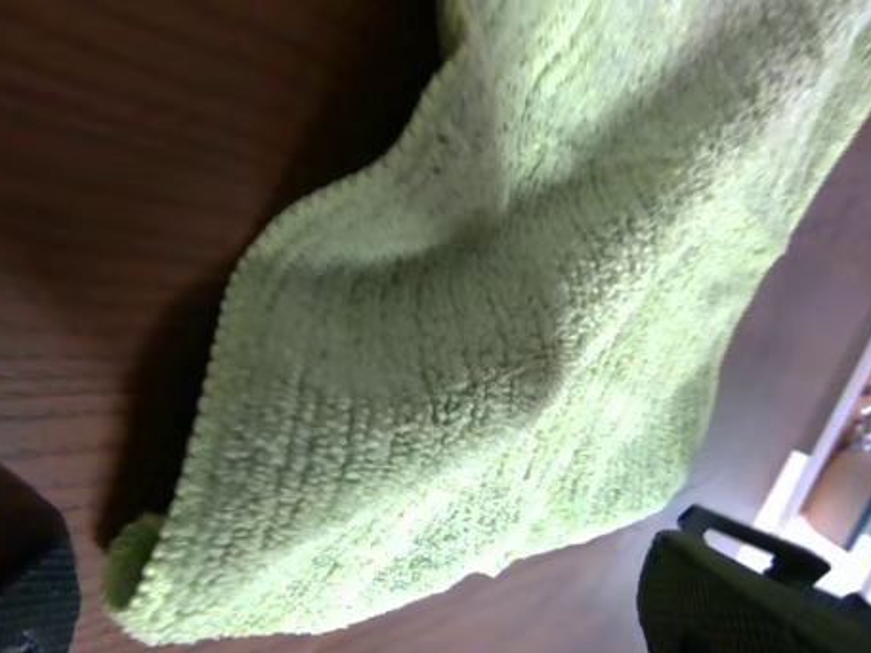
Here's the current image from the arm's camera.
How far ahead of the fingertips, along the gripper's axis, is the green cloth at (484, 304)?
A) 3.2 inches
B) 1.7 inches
B
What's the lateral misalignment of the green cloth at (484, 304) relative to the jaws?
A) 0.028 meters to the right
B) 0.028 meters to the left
A
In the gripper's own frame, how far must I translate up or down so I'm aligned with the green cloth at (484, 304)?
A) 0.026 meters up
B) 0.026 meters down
A
